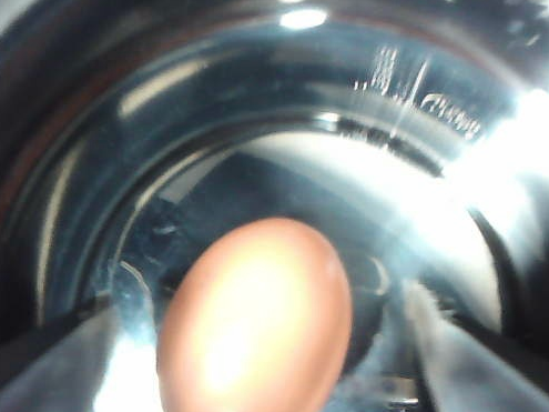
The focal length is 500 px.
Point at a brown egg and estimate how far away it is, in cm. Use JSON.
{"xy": [253, 345], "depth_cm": 10.1}
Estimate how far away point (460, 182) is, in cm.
16.0
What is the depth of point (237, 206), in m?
0.17
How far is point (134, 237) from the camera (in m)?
0.17
